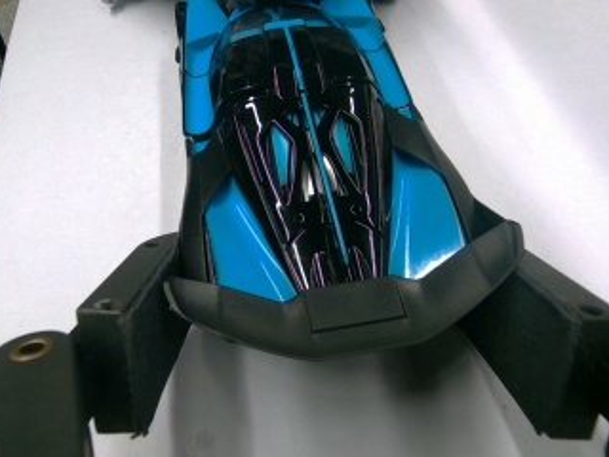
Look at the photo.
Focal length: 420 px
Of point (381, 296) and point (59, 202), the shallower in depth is point (381, 296).
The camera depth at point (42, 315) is 0.11 meters.
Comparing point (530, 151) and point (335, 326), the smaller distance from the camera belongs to point (335, 326).
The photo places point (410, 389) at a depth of 0.10 meters.
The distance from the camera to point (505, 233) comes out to 0.08 meters.
